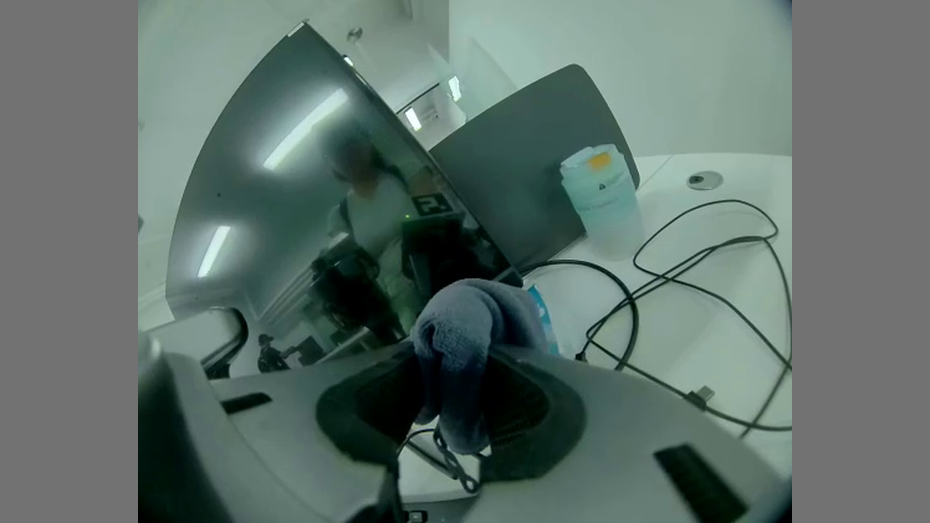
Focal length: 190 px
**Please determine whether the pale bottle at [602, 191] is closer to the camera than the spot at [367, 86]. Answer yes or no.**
no

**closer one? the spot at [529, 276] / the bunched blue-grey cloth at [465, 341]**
bunched blue-grey cloth at [465, 341]

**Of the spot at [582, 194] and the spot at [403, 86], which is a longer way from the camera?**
spot at [403, 86]

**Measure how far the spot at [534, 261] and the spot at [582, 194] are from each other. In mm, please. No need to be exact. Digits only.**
135

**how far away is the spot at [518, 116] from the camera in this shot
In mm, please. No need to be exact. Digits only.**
214

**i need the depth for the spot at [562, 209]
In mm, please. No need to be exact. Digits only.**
268

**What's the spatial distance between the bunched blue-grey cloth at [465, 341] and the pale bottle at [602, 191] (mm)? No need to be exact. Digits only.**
197

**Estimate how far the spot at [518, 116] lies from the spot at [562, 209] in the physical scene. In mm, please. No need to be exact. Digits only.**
152

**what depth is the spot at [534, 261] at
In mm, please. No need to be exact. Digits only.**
296

